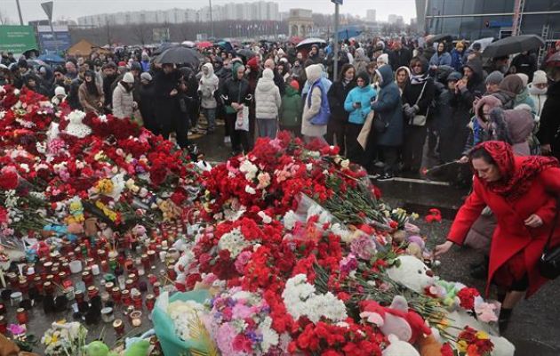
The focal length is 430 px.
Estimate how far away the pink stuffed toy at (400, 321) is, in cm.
224.2
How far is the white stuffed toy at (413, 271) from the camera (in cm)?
271.7
